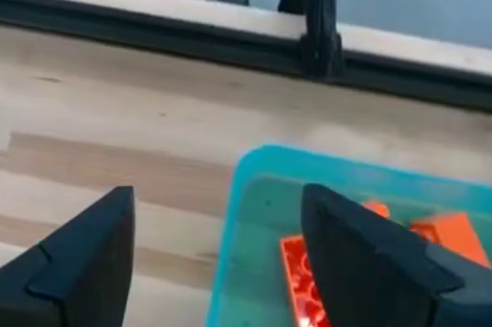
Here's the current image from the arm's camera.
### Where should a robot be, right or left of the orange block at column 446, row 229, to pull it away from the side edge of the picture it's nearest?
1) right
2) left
2

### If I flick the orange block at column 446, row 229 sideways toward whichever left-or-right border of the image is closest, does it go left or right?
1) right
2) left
1

